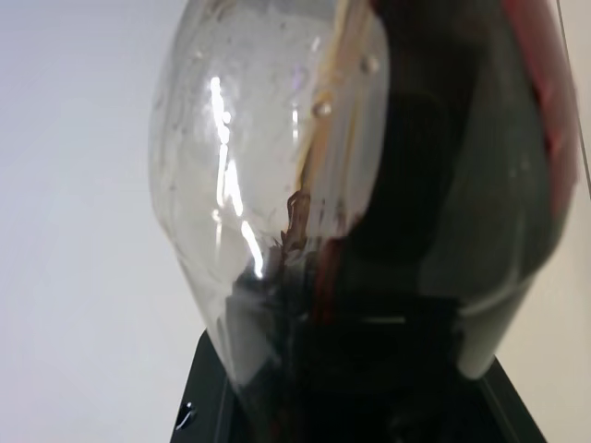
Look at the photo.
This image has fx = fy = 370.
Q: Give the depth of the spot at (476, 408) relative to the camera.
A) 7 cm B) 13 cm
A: A) 7 cm
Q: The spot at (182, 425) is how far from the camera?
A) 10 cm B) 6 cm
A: B) 6 cm
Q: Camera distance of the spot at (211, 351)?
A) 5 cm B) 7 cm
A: B) 7 cm
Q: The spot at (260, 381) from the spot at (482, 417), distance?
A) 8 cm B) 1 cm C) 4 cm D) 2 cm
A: C) 4 cm
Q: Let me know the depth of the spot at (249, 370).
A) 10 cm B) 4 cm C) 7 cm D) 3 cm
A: C) 7 cm
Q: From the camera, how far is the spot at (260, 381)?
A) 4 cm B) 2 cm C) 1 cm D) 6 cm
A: D) 6 cm
